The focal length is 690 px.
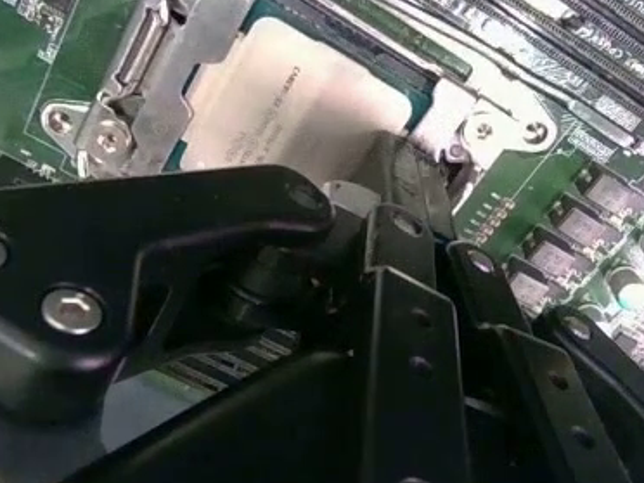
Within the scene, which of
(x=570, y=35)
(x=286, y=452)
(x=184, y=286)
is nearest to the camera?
(x=286, y=452)

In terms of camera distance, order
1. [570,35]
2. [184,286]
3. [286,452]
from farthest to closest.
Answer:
[570,35]
[184,286]
[286,452]

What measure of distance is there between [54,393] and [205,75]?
91mm

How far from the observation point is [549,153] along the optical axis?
15.8 centimetres

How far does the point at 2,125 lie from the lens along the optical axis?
0.535 ft

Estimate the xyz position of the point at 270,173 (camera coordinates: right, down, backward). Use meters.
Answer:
(-0.009, -0.011, -0.116)

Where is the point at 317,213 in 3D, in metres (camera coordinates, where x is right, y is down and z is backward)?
(-0.001, -0.005, -0.114)

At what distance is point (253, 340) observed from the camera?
0.369ft

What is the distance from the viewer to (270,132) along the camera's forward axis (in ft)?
0.495

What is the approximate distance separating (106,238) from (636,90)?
0.119m

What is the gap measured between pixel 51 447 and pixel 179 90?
9.5 centimetres

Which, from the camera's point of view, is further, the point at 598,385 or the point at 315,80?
the point at 315,80

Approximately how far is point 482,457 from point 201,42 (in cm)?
10.0

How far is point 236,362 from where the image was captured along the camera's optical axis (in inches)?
7.78

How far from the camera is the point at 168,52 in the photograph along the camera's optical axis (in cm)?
14.5

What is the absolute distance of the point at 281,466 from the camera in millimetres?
72

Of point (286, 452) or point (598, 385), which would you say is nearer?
point (286, 452)

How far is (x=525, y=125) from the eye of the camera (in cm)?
15.4

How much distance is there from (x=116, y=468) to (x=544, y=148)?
4.82 inches

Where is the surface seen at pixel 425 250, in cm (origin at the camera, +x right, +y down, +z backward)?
(1.8, 0.1, -12.0)

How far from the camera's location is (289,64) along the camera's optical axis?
143mm
